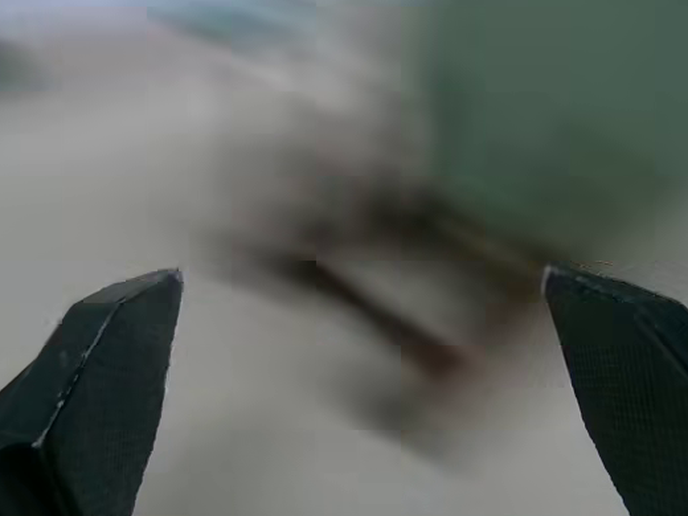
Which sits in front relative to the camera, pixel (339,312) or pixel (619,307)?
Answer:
pixel (619,307)
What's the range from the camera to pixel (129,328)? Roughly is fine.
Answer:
8 cm
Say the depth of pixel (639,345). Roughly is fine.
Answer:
8 cm
